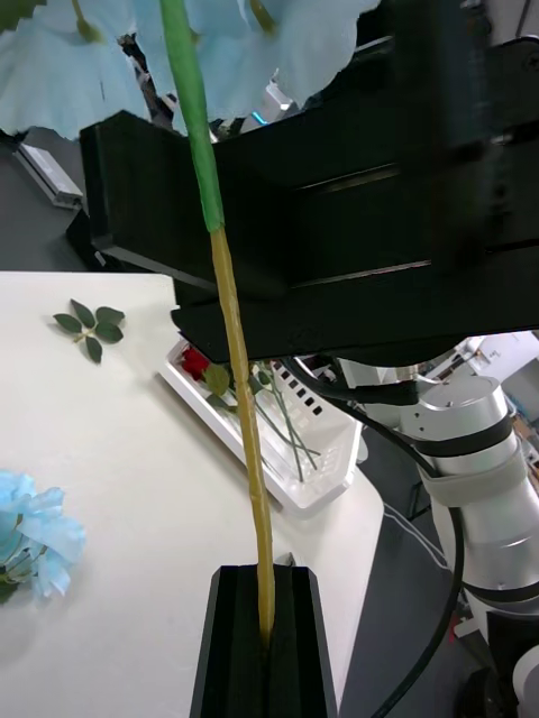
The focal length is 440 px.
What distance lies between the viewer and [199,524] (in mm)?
570

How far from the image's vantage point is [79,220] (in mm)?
2212

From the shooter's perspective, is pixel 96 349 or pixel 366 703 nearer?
pixel 96 349

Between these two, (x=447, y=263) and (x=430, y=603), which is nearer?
(x=447, y=263)

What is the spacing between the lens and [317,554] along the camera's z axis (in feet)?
2.32

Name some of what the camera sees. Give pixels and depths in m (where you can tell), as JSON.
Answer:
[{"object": "red flowers", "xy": [199, 361]}, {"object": "leaf sprig", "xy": [91, 327], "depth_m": 0.674}, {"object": "yellowish stem", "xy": [241, 393]}, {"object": "white slotted basket", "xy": [326, 480], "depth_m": 0.733}, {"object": "loose blue flower", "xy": [39, 539], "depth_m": 0.358}]

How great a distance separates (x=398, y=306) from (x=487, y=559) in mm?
288

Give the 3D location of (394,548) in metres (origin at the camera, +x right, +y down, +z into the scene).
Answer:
(0.725, 1.075, 2.489)

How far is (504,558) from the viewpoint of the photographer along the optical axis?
0.31 m

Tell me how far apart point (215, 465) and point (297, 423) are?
0.29 meters

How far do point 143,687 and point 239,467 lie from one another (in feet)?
1.15

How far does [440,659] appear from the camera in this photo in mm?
2081

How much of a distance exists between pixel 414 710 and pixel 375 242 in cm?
222.5

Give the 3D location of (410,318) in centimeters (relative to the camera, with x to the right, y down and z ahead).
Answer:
(3.5, -1.0, 10.9)

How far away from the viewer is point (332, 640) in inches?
23.83

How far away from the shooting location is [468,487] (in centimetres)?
27.8

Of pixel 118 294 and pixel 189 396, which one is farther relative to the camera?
pixel 118 294

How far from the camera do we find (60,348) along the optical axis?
23.66 inches
